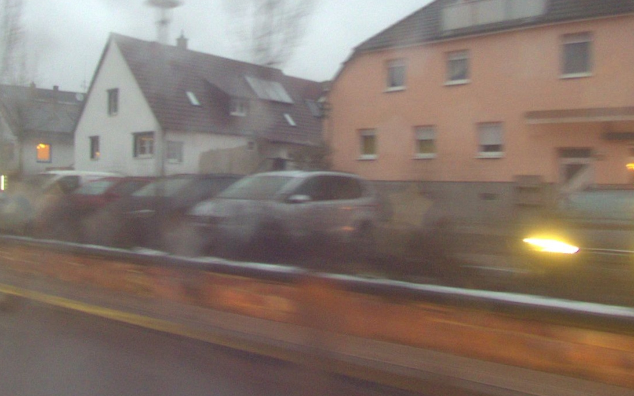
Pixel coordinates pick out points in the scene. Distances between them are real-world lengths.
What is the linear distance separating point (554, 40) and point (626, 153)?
4.12 metres

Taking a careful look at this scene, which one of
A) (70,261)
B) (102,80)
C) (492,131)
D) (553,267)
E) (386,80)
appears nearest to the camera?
(553,267)

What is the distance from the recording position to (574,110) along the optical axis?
20093 millimetres

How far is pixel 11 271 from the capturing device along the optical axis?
8.57 m

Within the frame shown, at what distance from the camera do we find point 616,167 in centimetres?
1966

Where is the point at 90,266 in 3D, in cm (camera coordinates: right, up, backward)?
(-314, -93, -768)

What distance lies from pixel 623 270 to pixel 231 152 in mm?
27027

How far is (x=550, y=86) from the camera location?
20.4m

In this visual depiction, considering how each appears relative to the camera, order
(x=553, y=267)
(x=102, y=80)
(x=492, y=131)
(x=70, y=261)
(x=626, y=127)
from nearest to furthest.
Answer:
(x=553, y=267) → (x=70, y=261) → (x=626, y=127) → (x=492, y=131) → (x=102, y=80)

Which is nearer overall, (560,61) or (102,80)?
(560,61)

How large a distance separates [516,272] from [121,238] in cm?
511

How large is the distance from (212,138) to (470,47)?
45.4ft

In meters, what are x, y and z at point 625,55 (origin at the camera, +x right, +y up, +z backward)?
(9.36, 4.30, -19.53)

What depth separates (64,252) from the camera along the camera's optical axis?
321 inches

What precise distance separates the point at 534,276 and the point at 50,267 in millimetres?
6276

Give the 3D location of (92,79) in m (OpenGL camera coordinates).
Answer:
(-12.58, 6.48, -30.71)

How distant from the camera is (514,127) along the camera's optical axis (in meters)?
21.0

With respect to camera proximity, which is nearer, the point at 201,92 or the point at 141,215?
the point at 141,215

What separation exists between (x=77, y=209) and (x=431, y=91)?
1635cm

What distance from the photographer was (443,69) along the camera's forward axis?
877 inches

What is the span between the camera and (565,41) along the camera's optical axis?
20395mm

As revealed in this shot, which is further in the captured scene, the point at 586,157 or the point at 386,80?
the point at 386,80

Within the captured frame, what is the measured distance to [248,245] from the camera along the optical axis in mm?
7226
